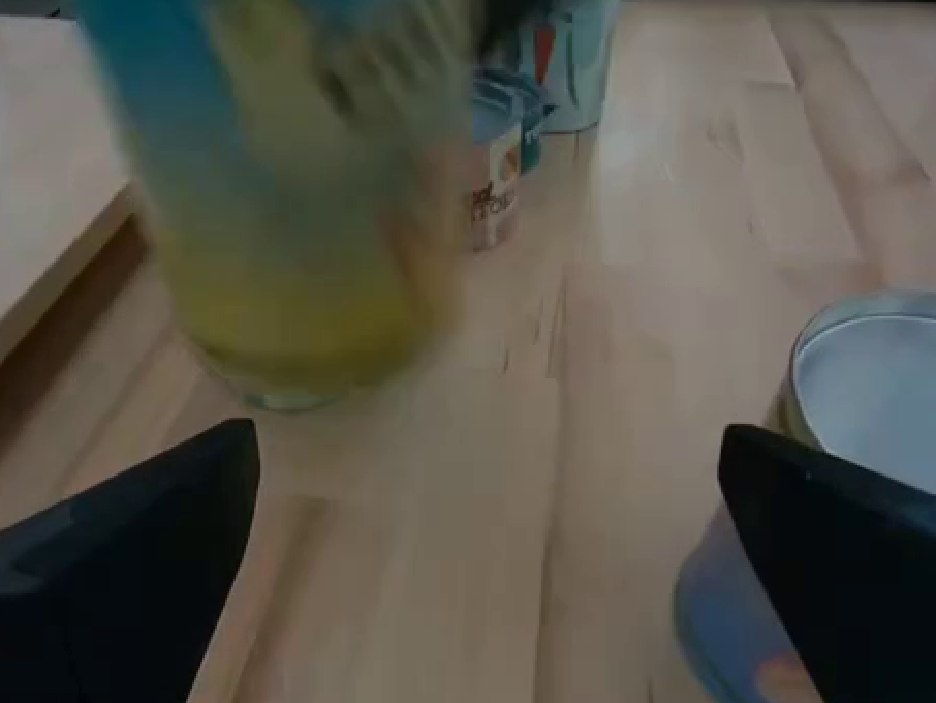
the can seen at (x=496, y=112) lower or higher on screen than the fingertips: higher
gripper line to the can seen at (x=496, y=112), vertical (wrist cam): up by 0.051 meters
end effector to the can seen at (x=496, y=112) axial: 0.224 meters
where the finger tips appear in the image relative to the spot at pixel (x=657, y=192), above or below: below
